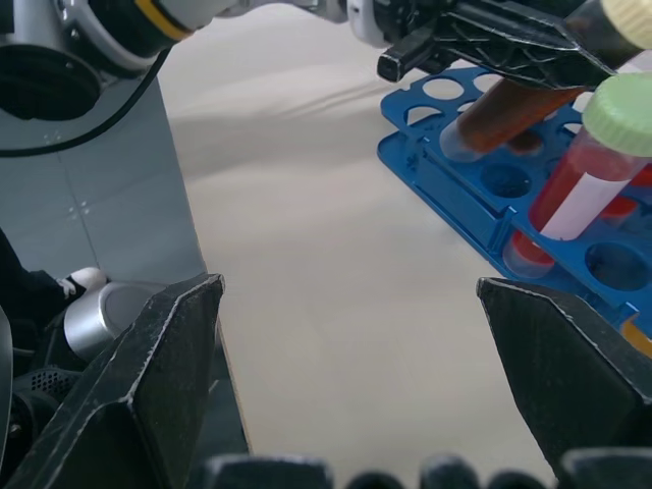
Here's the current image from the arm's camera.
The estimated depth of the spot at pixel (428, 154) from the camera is 252 mm.
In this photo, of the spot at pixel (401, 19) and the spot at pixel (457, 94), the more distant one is the spot at pixel (457, 94).
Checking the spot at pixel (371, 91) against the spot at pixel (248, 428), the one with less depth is the spot at pixel (248, 428).
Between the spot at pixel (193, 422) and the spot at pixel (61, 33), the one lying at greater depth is the spot at pixel (61, 33).
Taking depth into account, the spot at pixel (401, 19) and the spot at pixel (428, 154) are 84 mm apart.
